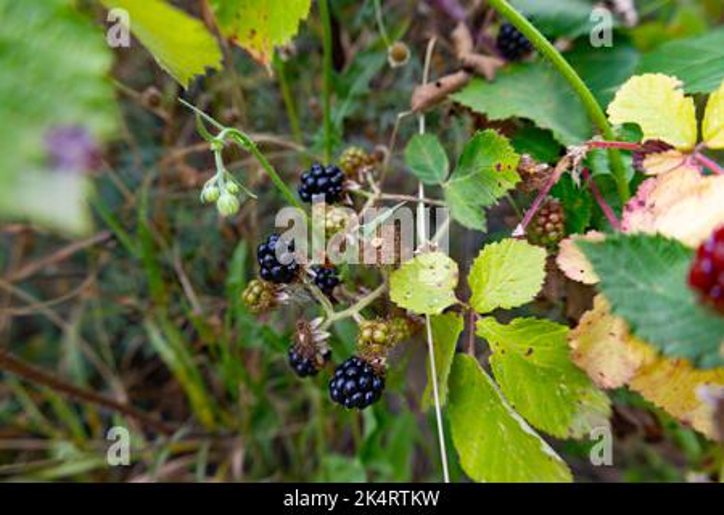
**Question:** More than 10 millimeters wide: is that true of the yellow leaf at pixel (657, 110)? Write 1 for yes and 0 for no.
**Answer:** 1

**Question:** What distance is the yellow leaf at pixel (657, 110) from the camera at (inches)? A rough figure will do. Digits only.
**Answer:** 12

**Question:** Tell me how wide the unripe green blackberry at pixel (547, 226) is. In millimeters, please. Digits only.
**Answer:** 12

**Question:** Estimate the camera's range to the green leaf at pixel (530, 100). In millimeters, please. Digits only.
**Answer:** 375

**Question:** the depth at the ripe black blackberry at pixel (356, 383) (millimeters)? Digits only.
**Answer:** 318

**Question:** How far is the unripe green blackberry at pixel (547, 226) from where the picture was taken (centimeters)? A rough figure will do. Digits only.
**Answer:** 34

